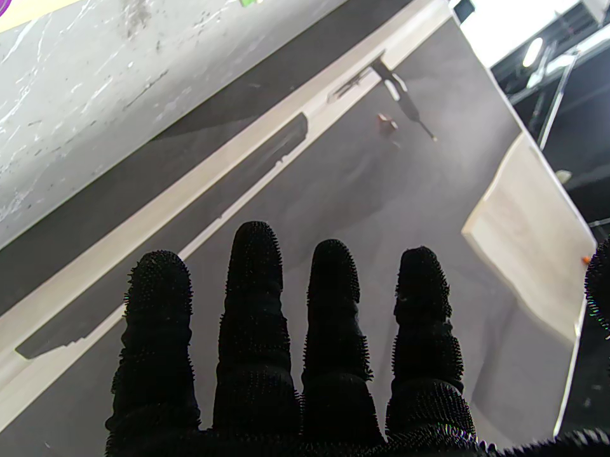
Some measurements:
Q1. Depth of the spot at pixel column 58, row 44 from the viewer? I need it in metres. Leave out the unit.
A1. 0.275

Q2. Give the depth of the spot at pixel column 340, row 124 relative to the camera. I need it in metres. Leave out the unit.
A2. 0.775

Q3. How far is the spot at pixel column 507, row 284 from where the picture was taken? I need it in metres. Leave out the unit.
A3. 0.898

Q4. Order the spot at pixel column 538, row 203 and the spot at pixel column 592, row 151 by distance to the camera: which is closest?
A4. spot at pixel column 538, row 203

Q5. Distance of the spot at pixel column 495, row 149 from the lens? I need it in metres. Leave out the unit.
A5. 0.994

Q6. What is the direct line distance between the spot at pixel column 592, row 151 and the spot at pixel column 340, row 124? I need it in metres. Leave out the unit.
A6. 3.620

